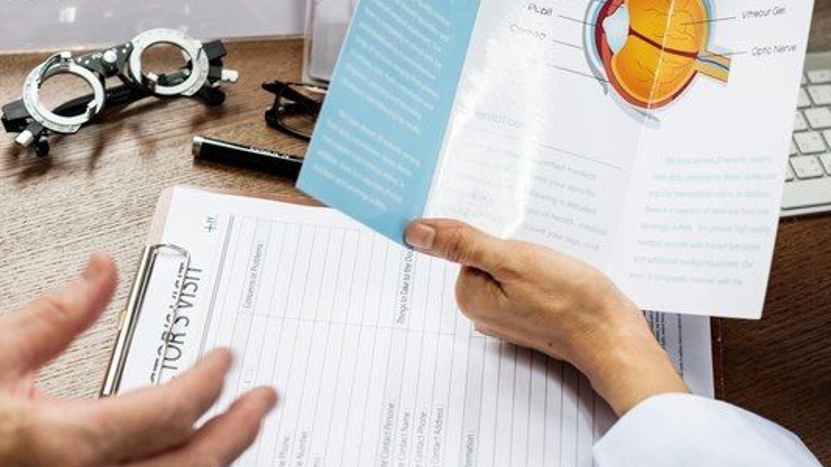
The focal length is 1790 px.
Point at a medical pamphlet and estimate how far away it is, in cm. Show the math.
Location: (576, 77)
Edges: (360, 2), (786, 151)
Size in the image = sqrt((786 - 360)**2 + (151 - 2)**2) = 451 px
Actual size ~ 26.5 cm
Depth = focal length * actual size / size in the image = 1790 * 26.5 / 451 = 105.2 cm
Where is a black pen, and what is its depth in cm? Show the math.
Location: (247, 158)
Edges: (190, 147), (301, 168)
Size in the image = sqrt((301 - 190)**2 + (168 - 147)**2) = 113 px
Actual size ~ 7.2 cm
Depth = focal length * actual size / size in the image = 1790 * 7.2 / 113 = 114.1 cm
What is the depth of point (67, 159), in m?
1.158
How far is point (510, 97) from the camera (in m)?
1.051
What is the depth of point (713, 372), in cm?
107.0
